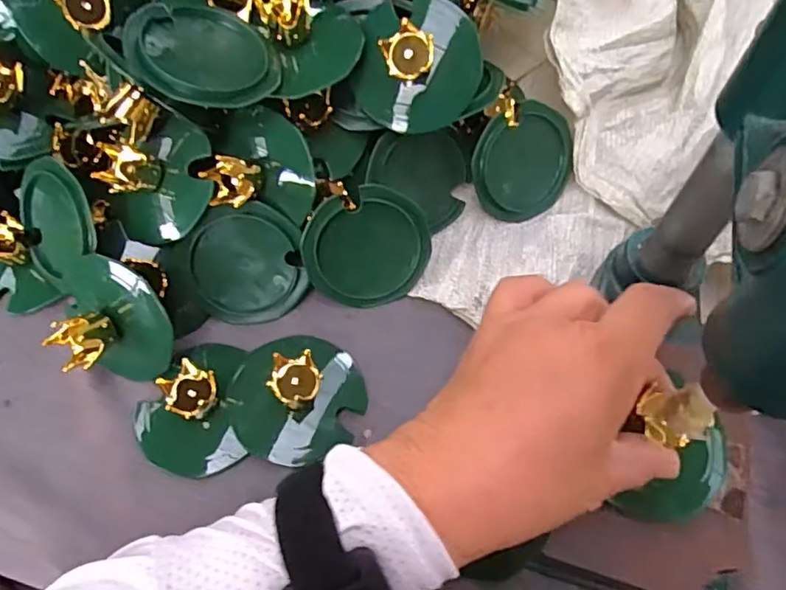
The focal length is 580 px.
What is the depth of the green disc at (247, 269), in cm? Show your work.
Endpoints: (250, 201), (249, 324)
Actual size ~ 7.3 cm
Apparent size = sqrt((250 - 249)**2 + (324 - 201)**2) = 123 px
Distance from the camera = focal length * actual size / apparent size = 580 * 7.3 / 123 = 34.4 cm
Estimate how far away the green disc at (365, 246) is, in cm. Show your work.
Endpoints: (300, 245), (431, 245)
Actual size ~ 7.9 cm
Apparent size = 431 - 300 = 131 px
Distance from the camera = focal length * actual size / apparent size = 580 * 7.9 / 131 = 35.0 cm
